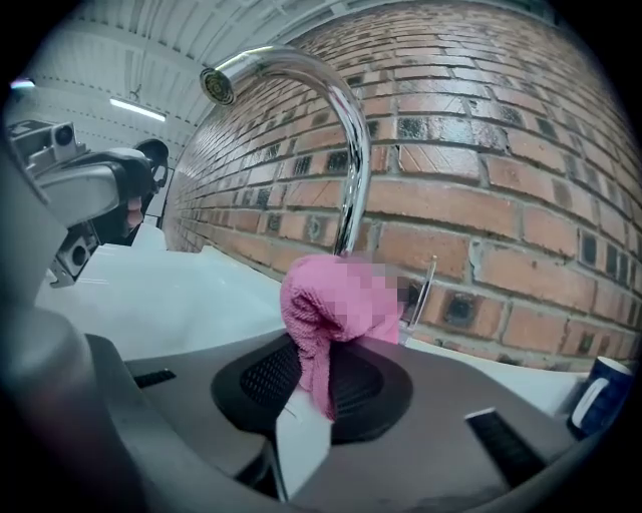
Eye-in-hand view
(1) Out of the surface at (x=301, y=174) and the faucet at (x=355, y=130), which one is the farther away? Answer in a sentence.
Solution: I think the surface at (x=301, y=174).
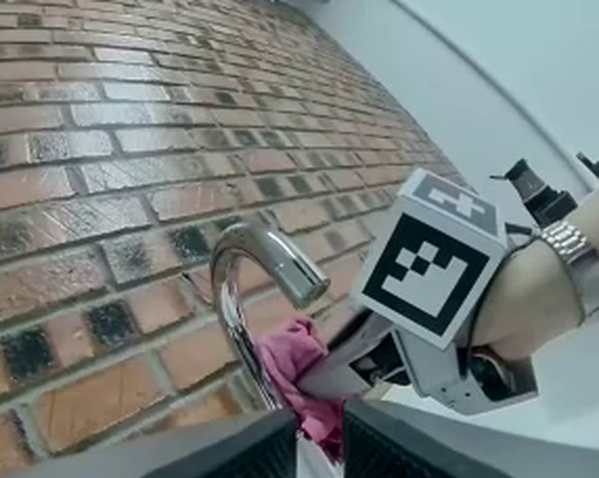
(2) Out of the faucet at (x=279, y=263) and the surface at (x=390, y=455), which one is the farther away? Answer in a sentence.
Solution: I think the faucet at (x=279, y=263).
